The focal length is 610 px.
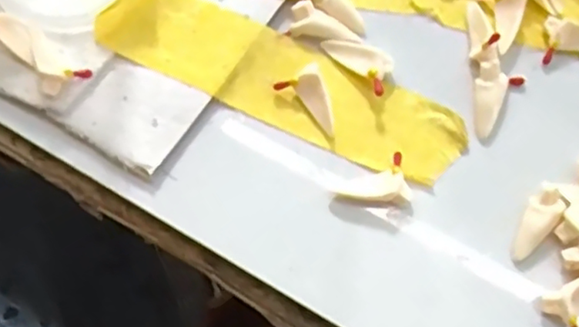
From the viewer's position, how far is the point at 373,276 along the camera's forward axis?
0.123m

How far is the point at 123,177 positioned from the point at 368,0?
0.225 feet

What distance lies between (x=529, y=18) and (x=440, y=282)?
0.212 ft

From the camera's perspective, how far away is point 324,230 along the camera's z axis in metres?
0.126

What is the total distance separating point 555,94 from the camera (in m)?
0.135

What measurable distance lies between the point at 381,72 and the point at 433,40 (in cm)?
1.7

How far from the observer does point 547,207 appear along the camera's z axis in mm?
122

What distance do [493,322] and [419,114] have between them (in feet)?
0.149

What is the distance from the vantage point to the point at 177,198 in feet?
0.422

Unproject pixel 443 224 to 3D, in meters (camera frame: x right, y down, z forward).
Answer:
(0.032, 0.013, 0.126)

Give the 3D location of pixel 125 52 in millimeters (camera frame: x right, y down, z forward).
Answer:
(-36, -24, 135)

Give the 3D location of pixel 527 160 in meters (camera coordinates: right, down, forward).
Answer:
(0.051, -0.001, 0.130)

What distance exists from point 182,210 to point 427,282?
0.172 ft

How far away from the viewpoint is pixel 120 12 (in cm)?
13.4

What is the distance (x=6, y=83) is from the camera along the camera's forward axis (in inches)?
5.20

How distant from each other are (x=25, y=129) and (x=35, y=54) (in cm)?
1.7

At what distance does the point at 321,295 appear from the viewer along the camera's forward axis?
0.400 ft

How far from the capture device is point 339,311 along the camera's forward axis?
0.121 m
